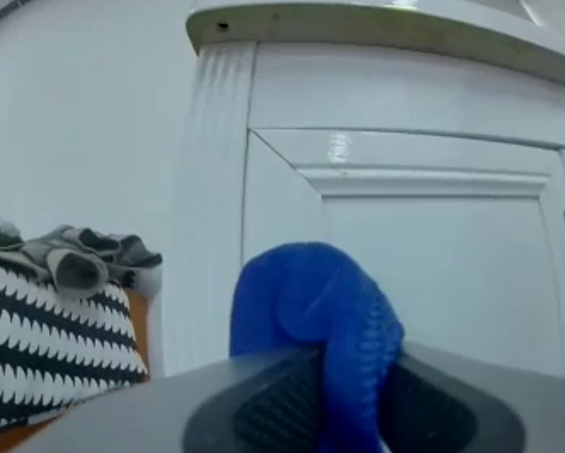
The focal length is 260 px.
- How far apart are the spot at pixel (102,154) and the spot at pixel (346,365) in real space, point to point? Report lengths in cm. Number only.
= 97
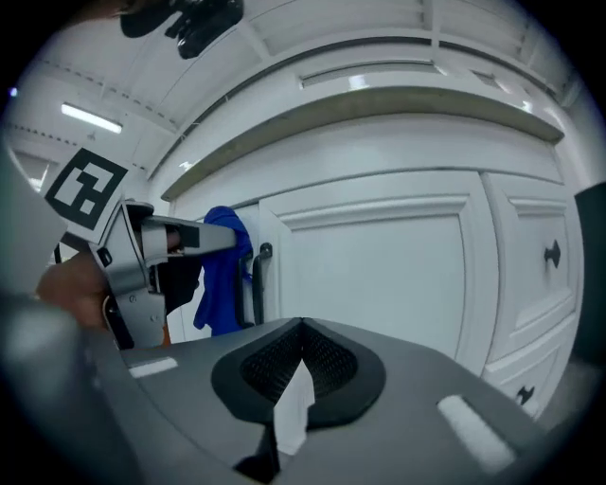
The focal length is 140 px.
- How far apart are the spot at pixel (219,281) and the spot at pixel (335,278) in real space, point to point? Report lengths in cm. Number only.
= 14
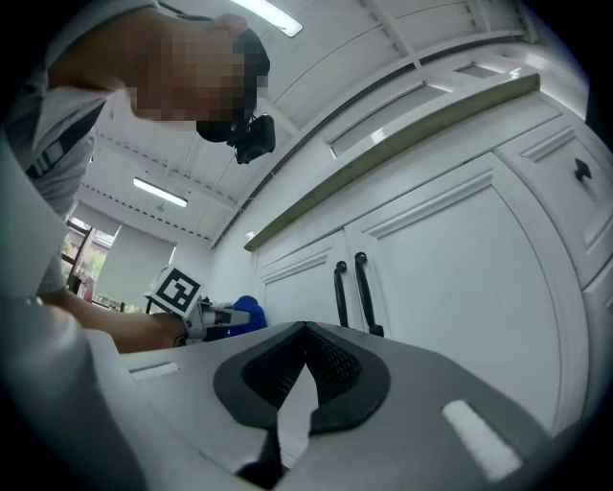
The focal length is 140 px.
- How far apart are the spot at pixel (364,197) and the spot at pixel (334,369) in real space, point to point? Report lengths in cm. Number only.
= 23
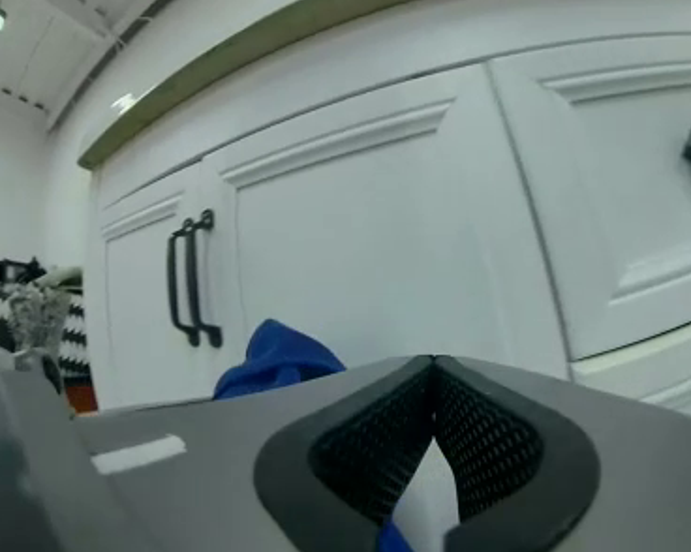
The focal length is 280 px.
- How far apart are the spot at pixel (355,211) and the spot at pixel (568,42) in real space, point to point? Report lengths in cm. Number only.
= 22
